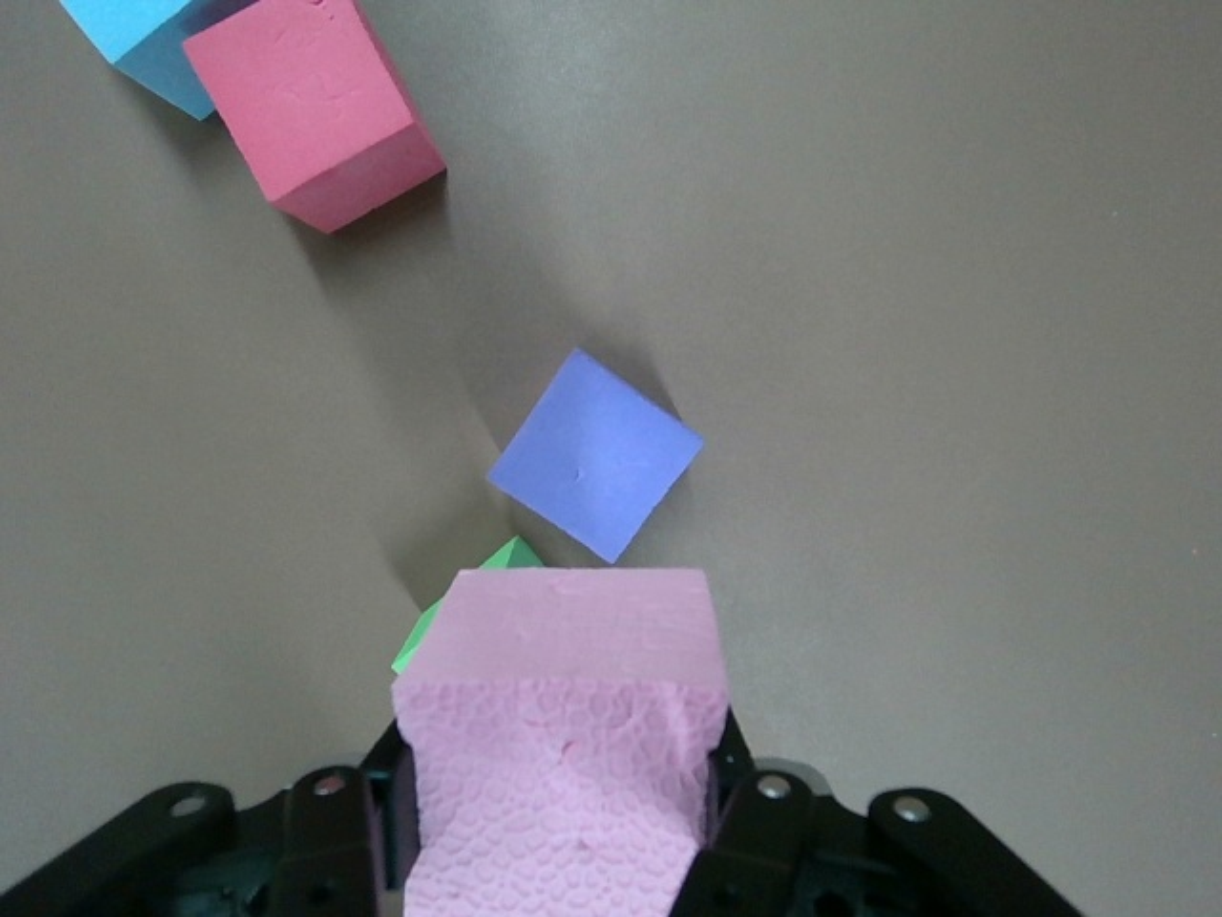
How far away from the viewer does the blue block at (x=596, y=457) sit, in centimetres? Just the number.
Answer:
28.0
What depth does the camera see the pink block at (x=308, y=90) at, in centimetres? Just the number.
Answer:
25.5
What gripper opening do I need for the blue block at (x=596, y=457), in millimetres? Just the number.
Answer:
58
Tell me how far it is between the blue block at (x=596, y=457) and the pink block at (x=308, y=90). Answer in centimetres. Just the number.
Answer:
16.4
